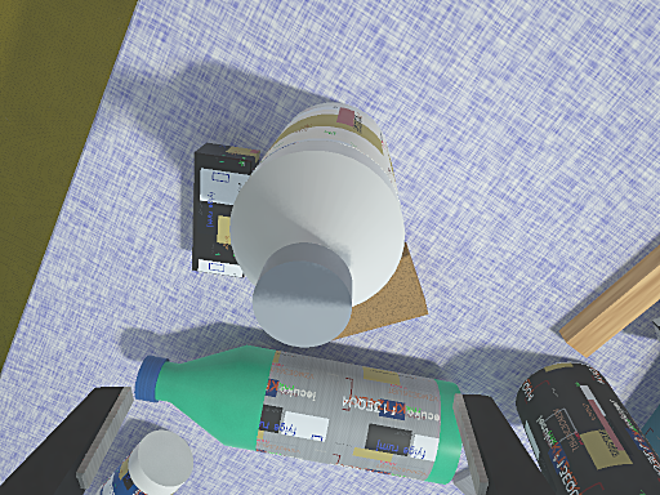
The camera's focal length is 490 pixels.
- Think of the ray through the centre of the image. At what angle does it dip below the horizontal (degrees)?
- around 65 deg
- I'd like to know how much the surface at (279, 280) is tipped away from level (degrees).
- around 0 deg
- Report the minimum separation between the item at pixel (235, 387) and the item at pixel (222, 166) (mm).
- around 54 mm
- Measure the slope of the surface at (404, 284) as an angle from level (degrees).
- around 0 deg
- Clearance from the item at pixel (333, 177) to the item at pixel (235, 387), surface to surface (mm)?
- around 96 mm
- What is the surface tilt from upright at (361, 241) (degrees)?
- around 33 deg
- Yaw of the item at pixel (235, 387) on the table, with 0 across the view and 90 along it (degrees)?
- around 10 deg
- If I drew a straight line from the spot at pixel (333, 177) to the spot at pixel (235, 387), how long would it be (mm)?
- around 186 mm
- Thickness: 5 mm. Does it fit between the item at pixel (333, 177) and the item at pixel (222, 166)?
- yes
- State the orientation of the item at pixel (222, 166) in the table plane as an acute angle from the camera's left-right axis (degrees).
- around 82 deg
